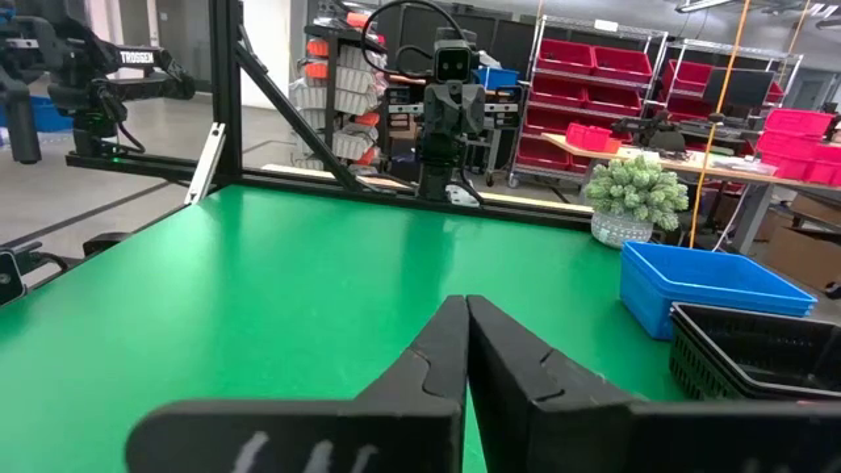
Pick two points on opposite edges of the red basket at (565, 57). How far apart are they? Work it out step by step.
Physical span ≈ 51.6 cm
Opposite edges: (538, 52), (594, 61)
Apparent span = √((594 - 538)² + (61 - 52)²) = 57 px
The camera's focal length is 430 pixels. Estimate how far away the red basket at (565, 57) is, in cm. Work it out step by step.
Distance from the camera = focal length × physical span / apparent span = 430 × 51.6 / 57 = 389.3 cm
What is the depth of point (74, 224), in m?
2.229
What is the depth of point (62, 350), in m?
0.311
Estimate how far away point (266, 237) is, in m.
0.549
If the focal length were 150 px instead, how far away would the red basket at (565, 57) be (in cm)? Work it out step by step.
Distance from the camera = focal length × physical span / apparent span = 150 × 51.6 / 57 = 135.8 cm
